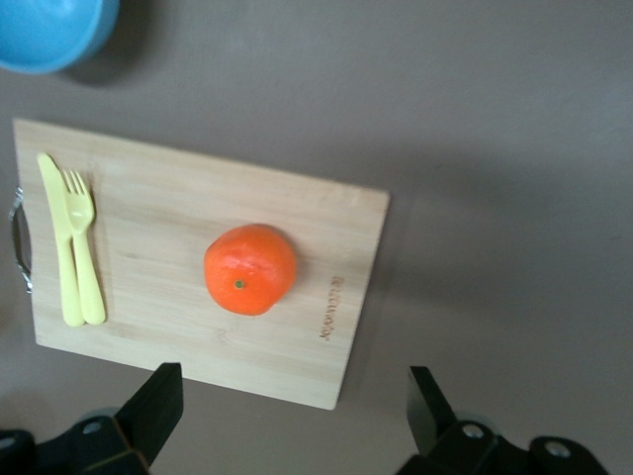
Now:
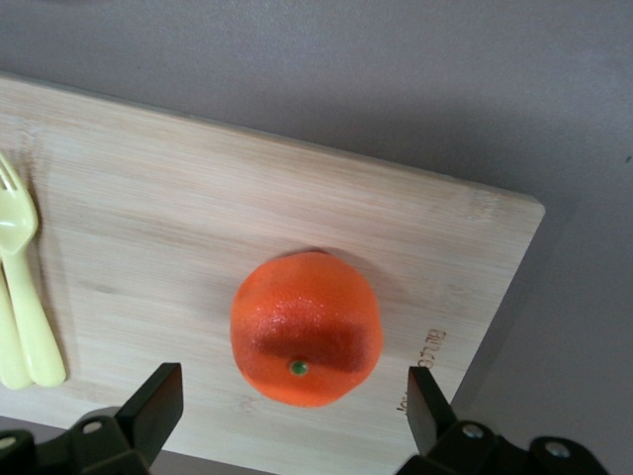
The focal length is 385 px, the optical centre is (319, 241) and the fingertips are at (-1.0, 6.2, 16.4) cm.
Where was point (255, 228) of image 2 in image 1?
[221, 213]
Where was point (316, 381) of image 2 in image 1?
[249, 293]
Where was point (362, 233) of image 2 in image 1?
[283, 214]
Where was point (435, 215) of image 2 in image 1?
[325, 202]
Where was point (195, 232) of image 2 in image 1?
[186, 217]
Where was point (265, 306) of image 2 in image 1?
[221, 250]
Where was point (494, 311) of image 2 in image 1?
[370, 263]
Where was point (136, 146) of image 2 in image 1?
[152, 167]
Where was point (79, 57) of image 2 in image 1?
[120, 118]
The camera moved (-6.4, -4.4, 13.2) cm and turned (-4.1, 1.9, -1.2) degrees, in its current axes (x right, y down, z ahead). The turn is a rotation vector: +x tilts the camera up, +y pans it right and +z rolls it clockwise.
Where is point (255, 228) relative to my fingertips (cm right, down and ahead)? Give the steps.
In image 1: (221, 213)
Lens distortion: small
Corrected for the turn = (221, 213) rotated by (4.1, -1.9, 1.2) degrees = (207, 183)
Disparity in x = 207 - 255 = -48 px
Pixels from centre = 207 - 319 = -112 px
Depth = (focal length * move right - pixels from centre * move ahead) / disparity = (385 * (-6.4) - (-112) * 13.2) / (-48) = (-2464 - (-1478.4)) / (-48) = -985.6 / (-48) = 20.5 cm
Right of the camera = (x - centre x) * depth / focal length = (255 - 319) * 20.5 / 385 = -3.4 cm
Down from the camera = (y - centre y) * depth / focal length = (228 - 241) * 20.5 / 385 = -0.7 cm
Offset = (right, down, depth) - fingertips = (-3.4, -0.7, 20.5) - (-1.0, 6.2, 16.4) = (-2.4, -6.9, 4.1) cm
If I closed now, would that point be between the fingertips? no
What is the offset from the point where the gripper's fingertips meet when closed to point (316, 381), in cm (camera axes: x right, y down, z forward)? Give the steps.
In image 1: (249, 293)
Lens distortion: small
Corrected for the turn = (249, 293) rotated by (4.1, -1.9, 1.2) degrees = (235, 264)
Disparity in y = 264 - 381 = -117 px
Pixels from centre = 264 - 241 = 23 px
Depth = (focal length * move down - pixels from centre * move ahead) / disparity = (385 * (-4.4) - 23 * 13.2) / (-117) = (-1694 - 303.6) / (-117) = -1997.6 / (-117) = 17.1 cm
Right of the camera = (x - centre x) * depth / focal length = (316 - 319) * 17.1 / 385 = -0.1 cm
Down from the camera = (y - centre y) * depth / focal length = (381 - 241) * 17.1 / 385 = 6.2 cm
Offset = (right, down, depth) - fingertips = (-0.1, 6.2, 17.1) - (-1.0, 6.2, 16.4) = (0.9, 0.0, 0.7) cm
If I closed now, would that point be between the fingertips? maybe
